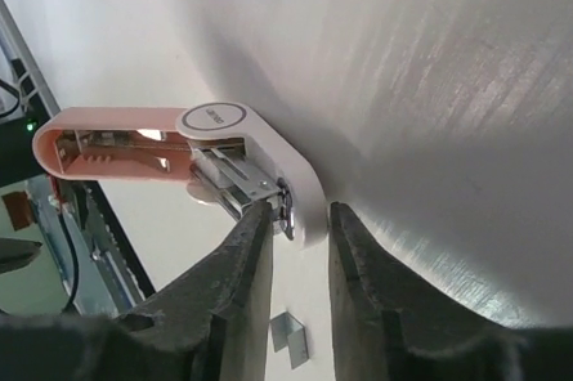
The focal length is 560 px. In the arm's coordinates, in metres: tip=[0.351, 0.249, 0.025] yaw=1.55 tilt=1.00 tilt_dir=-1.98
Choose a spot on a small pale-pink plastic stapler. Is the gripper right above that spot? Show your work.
Small pale-pink plastic stapler: pixel (211, 147)
Where the gripper would land: (301, 210)
Gap right in the image: about -0.042 m
Gap up in the image: about 0.000 m
Image right, in the arm's axes = (cos(yaw), sin(yaw)) = (cos(1.55), sin(1.55)) = (0.021, 1.000)
Image up, in the arm's axes = (-sin(yaw), cos(yaw)) = (-1.000, 0.021)
Move = gap right * image right + gap up * image up = -0.042 * (0.021, 1.000) + 0.000 * (-1.000, 0.021) = (-0.001, -0.042) m
Target = tip + move = (0.351, 0.249) + (-0.001, -0.042) = (0.350, 0.207) m
Distance to move = sqrt((-0.001)^2 + (-0.042)^2) = 0.042 m
Lined up (within 0.02 m)? 0.042 >= 0.02, so no
